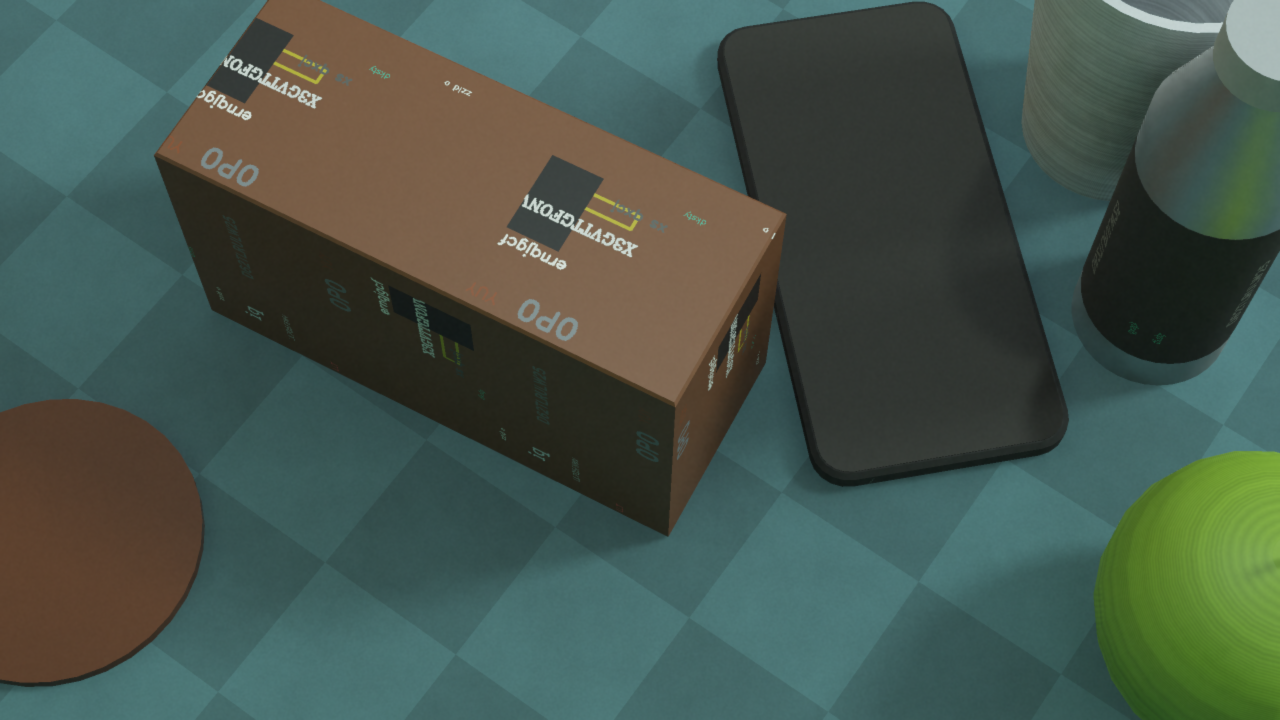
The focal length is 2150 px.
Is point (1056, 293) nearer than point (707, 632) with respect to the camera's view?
No

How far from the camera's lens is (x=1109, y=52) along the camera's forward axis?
591 mm

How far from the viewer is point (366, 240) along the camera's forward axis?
559mm

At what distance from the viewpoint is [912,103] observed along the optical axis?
26.64 inches

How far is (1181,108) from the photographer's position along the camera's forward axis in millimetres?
546

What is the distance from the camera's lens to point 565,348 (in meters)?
0.546

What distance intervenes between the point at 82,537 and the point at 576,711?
0.150 m

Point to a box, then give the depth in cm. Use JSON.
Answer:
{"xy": [476, 254], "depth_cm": 55.7}

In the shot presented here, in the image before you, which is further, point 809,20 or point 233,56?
point 809,20

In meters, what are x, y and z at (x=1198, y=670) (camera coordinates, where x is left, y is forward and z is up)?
(-0.140, 0.540, -0.078)

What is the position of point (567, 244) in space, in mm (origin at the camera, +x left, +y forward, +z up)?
(19, 559, 30)

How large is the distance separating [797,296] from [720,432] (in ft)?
0.170

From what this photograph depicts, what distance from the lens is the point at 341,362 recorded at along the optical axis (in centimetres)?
63.3

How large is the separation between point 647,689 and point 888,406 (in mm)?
110

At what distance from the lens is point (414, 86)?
1.901 ft

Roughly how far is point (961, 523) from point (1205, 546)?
0.095 m

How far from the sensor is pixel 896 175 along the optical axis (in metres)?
0.665

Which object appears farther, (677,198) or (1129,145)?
(1129,145)
